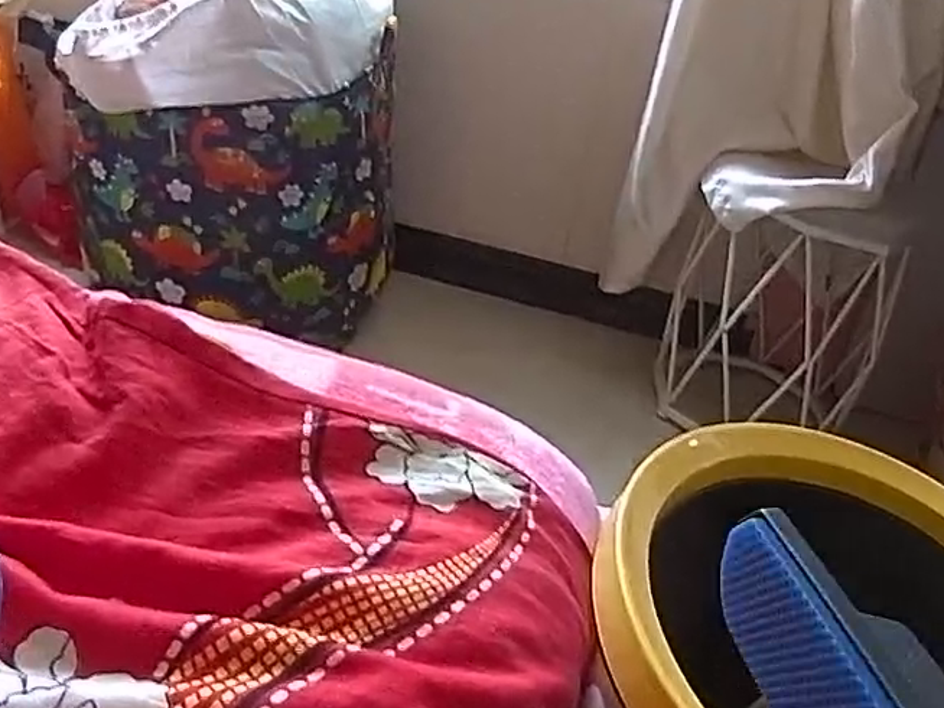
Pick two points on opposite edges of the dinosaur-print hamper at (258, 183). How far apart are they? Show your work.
Physical span: about 49.3 cm
Edges: (74, 183), (390, 183)
Span in the image = 390 - 74 = 316 px
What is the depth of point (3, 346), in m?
0.402
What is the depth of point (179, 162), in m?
1.224
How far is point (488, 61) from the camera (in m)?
1.488
